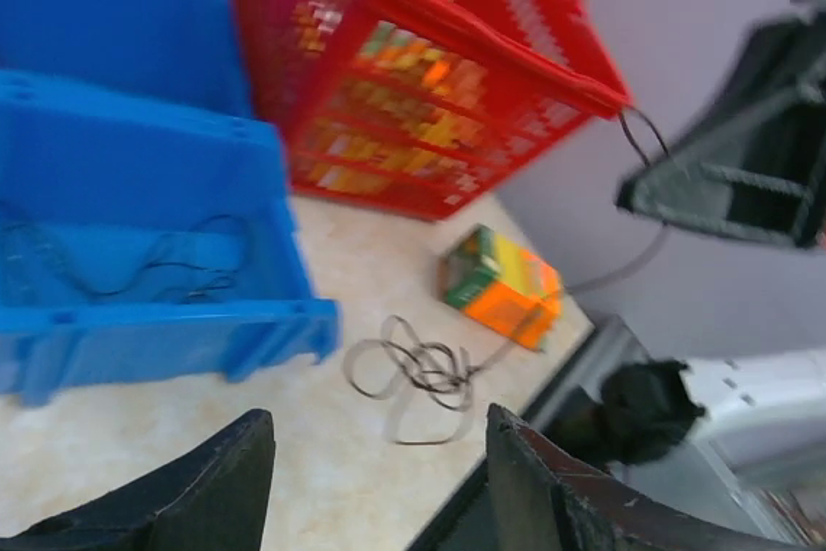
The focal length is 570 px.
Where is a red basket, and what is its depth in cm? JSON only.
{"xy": [406, 105], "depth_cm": 47.3}
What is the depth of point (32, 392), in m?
0.32
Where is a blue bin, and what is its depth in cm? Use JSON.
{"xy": [132, 254], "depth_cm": 43.0}
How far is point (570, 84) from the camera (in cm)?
46.5
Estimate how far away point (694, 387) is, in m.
0.51
